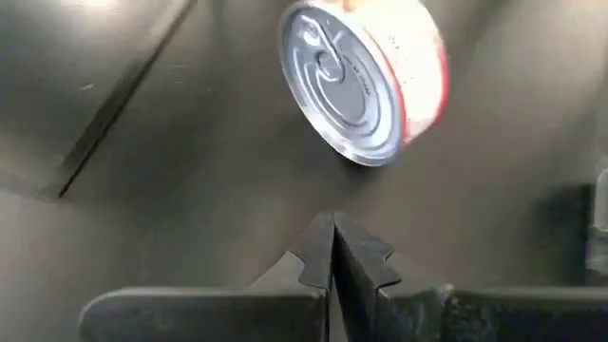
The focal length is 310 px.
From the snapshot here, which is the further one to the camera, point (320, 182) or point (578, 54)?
point (578, 54)

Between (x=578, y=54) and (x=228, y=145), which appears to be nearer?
(x=228, y=145)

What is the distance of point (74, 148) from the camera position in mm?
176

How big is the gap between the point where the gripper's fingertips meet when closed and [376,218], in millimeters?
71

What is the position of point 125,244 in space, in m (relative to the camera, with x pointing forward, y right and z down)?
(0.161, -0.095, 0.037)

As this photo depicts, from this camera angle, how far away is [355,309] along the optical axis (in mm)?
73

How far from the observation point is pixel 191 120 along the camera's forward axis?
18.5cm

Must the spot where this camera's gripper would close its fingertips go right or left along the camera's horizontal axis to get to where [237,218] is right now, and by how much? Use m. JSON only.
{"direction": "left", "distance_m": 0.048}

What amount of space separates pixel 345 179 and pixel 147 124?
122mm

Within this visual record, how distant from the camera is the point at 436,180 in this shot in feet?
0.602

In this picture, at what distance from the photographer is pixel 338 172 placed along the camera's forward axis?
181 mm

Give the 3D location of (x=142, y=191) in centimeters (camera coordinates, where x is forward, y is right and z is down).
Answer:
(17.0, -9.1, 1.0)

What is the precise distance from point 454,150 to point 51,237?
23.3cm

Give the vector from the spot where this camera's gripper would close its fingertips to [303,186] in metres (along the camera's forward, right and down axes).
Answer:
(0.067, -0.012, -0.012)

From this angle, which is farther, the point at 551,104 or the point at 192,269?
the point at 551,104

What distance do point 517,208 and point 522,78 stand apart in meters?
0.095

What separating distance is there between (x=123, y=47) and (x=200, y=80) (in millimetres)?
57

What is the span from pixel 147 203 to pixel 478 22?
0.255 metres

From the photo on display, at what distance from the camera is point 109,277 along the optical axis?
15.5 centimetres

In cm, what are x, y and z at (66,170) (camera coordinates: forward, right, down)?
(17.1, -13.4, -0.2)

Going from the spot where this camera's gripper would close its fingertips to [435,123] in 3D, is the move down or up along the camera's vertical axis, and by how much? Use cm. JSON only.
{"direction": "up", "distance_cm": 5.1}

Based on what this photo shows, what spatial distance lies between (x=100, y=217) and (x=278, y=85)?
5.02 inches

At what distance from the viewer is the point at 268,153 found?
0.597 feet

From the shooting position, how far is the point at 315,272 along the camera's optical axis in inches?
2.51

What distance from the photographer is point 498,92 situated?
0.206 metres
